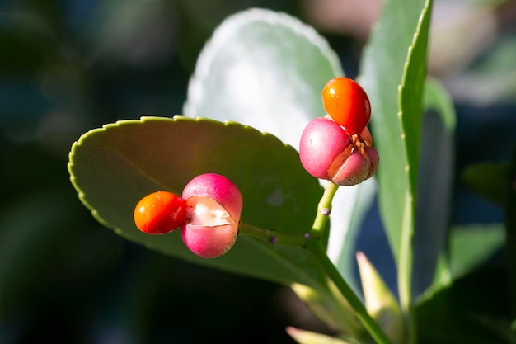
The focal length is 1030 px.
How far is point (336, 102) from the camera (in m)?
0.122
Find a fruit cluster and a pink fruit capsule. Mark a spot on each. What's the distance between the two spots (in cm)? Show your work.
Fruit cluster: pixel (340, 136), depth ≈ 12.1 cm
Pink fruit capsule: pixel (211, 214), depth ≈ 12.2 cm
Gap in the image plane ≈ 1.8 cm
Depth gap = 12.2 − 12.1 = 0.1 cm
Straight-line distance = √(gap in the image plane² + depth gap²) = √(1.8² + 0.1²) = 1.8 cm
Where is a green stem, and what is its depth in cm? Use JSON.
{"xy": [323, 212], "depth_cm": 13.1}
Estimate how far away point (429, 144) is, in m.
0.189
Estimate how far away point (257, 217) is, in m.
0.142
